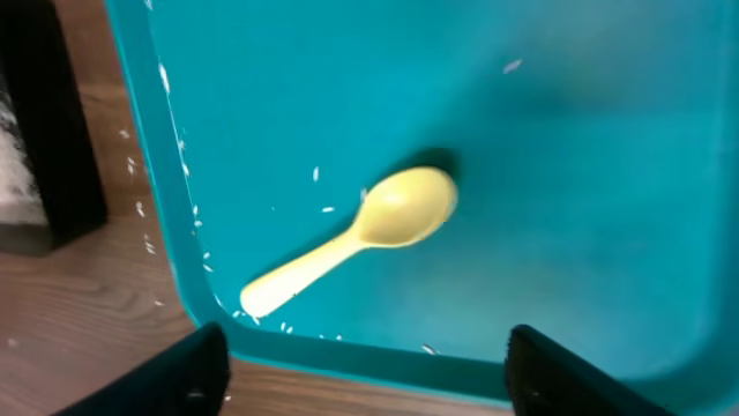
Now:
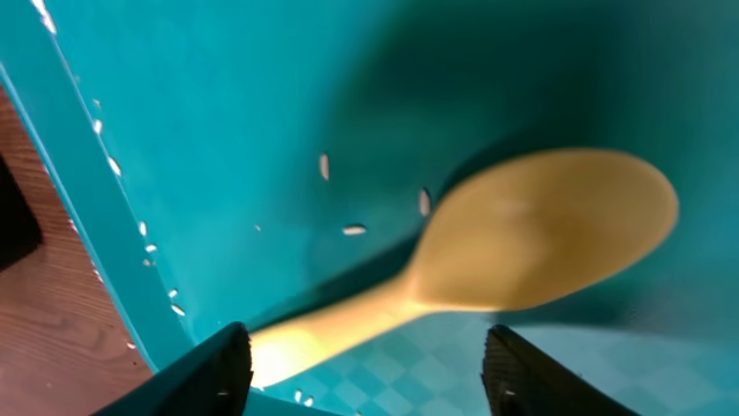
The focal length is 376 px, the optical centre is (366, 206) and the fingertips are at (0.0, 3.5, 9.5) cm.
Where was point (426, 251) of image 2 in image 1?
[360, 212]
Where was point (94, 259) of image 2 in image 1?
[161, 226]
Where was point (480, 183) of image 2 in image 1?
[388, 182]
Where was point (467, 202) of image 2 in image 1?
[381, 191]
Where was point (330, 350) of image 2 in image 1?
[308, 281]
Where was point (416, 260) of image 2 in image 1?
[355, 218]
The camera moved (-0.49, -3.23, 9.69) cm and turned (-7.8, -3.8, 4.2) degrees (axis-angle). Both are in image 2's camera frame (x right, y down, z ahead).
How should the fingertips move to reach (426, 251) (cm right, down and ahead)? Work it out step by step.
Same point in image 1: (360, 212)
Lens distortion: small
Without the rotation = (360, 212) rotated by (7.8, 3.8, -4.2) degrees = (384, 160)
Shift in y = 160 - 251 = -91 px
Pixels from centre = 160 - 206 = -46 px
Depth = (focal length * move down - pixels from centre * move ahead) / shift = (376 * (-3.23) - (-46) * 9.69) / (-91) = (-1214.48 - (-445.74)) / (-91) = -768.74 / (-91) = 8.4 cm
Right of the camera = (x - centre x) * depth / focal length = (426 - 366) * 8.4 / 376 = 1.3 cm
Down from the camera = (y - centre y) * depth / focal length = (251 - 206) * 8.4 / 376 = 1.0 cm
From the fingertips = (right, down, depth) - fingertips = (1.3, 1.0, 8.4) - (0.0, 3.5, 9.5) = (1.3, -2.5, -1.1) cm
Between the fingers? no
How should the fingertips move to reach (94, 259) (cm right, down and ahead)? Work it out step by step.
Same point in image 1: (161, 226)
Lens distortion: small
Without the rotation = (161, 226) rotated by (7.8, 3.8, -4.2) degrees = (192, 189)
Shift in x = 192 - 94 = 98 px
Pixels from centre = 192 - 366 = -174 px
Depth = (focal length * move right - pixels from centre * move ahead) / shift = (376 * (-0.49) - (-174) * 9.69) / 98 = (-184.24 - (-1686.06)) / 98 = 1501.82 / 98 = 15.3 cm
Right of the camera ≈ -11.2 cm
Down from the camera ≈ 2.2 cm
From the fingertips = (right, down, depth) - fingertips = (-11.2, 2.2, 15.3) - (0.0, 3.5, 9.5) = (-11.2, -1.3, 5.8) cm
Between the fingers? no
